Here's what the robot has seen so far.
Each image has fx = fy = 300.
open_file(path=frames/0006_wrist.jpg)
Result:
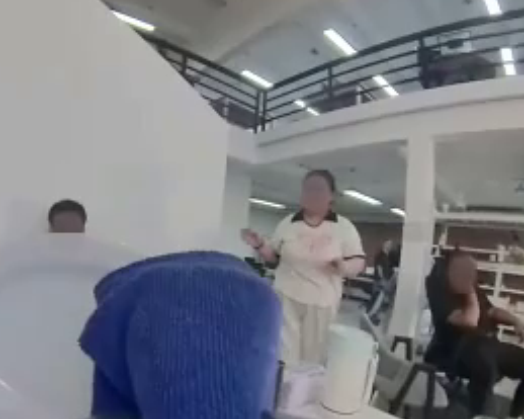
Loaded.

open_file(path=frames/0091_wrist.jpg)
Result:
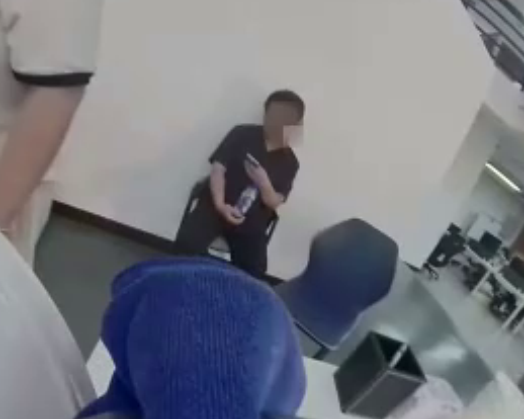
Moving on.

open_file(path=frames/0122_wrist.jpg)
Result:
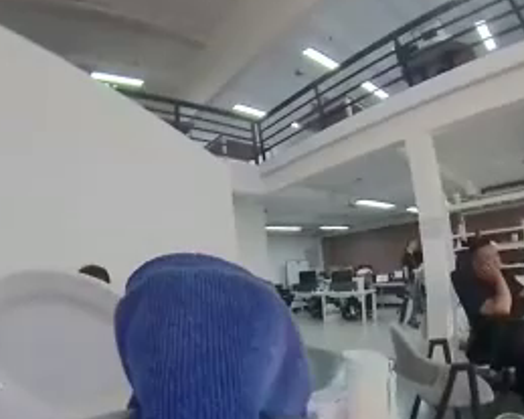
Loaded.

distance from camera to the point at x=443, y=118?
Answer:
Approximately 2.91 m.
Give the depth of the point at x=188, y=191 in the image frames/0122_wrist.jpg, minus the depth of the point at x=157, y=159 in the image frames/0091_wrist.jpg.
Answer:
0.56 m.
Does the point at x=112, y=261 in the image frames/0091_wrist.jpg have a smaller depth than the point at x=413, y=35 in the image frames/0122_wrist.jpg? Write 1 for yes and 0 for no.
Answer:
1
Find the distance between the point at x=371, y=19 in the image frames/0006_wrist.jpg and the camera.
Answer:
Approximately 5.64 m.
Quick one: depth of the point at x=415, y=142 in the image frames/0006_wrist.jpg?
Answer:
Approximately 3.13 m.
